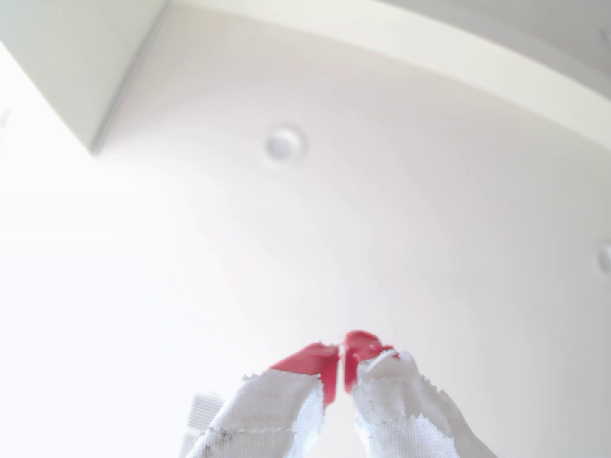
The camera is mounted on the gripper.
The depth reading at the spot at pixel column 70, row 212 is 401 mm.
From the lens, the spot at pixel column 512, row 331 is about 394 mm away.
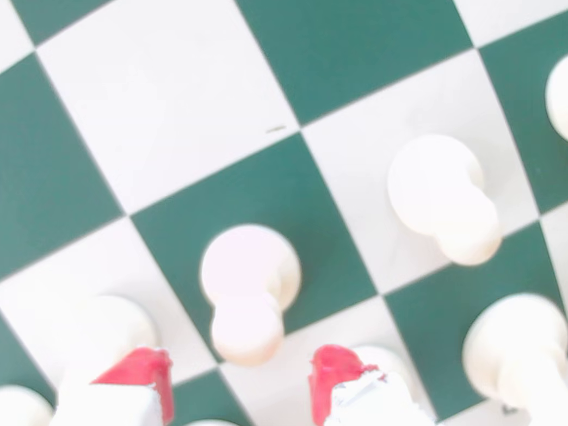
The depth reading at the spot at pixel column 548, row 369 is 120 mm.
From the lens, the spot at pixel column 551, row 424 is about 104 mm away.
